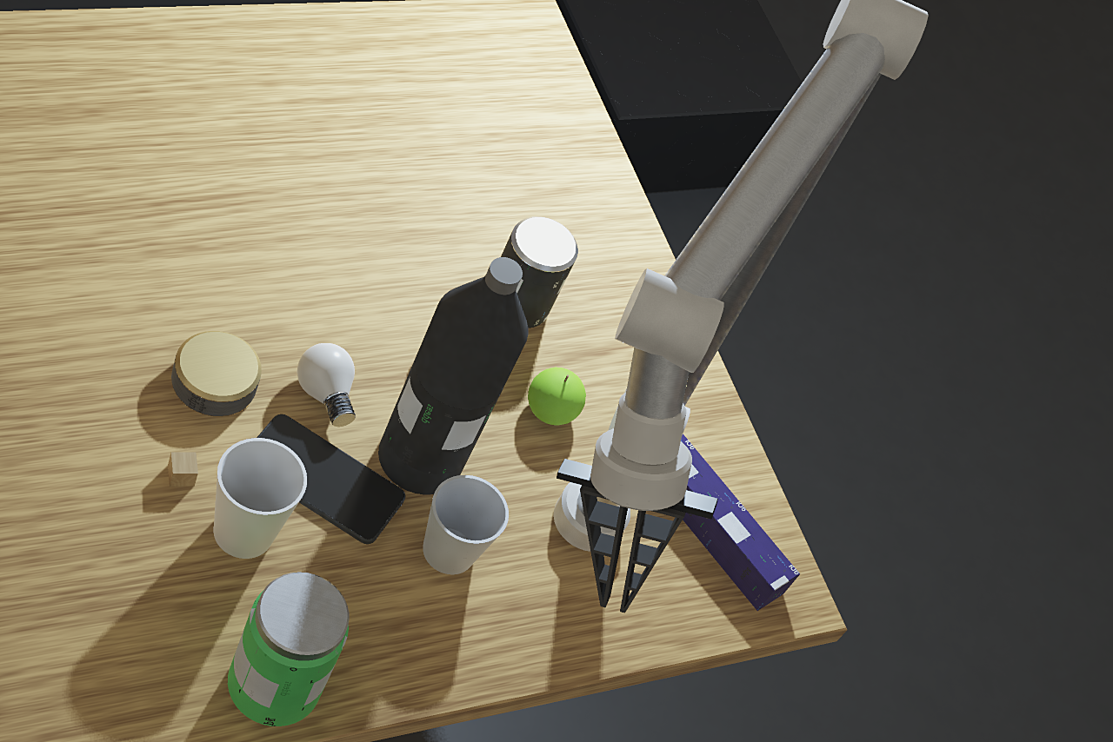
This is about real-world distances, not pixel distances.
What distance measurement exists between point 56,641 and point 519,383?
0.566 m

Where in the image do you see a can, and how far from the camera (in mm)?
(541, 263), 1888 mm

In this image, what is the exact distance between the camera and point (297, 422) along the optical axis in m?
1.805

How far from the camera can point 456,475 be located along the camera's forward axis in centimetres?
181.1

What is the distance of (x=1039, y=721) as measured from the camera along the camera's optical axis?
3.027 m

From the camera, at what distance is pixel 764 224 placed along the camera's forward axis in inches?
51.86

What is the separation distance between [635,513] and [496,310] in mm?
360

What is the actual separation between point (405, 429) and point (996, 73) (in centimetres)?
263.2

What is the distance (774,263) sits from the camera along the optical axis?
11.354ft

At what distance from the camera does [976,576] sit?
3167 millimetres

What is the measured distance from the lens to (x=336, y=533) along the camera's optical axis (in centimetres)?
175.5

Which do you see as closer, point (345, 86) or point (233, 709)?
point (233, 709)

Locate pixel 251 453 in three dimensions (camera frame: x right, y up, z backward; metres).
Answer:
(-0.282, -0.076, -1.677)

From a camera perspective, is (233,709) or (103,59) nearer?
(233,709)

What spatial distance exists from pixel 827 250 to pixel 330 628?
2.168m

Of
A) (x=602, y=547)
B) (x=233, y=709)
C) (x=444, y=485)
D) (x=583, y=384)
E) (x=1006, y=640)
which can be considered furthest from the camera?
(x=1006, y=640)

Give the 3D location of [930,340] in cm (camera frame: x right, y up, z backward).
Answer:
(71.8, 5.9, -347.0)

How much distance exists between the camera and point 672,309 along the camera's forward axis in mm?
1274
